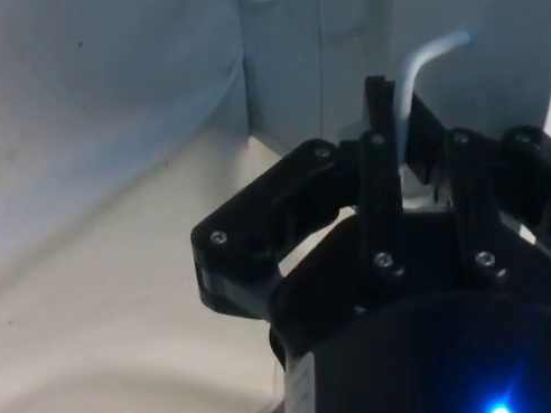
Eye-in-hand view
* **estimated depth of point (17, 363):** 54.9 cm
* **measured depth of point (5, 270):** 50.0 cm
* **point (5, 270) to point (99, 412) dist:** 20.0 cm
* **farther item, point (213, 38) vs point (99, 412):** Point (99, 412)
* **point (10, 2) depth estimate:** 41.5 cm
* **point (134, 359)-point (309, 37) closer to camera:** Point (309, 37)
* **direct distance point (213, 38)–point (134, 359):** 30.2 cm
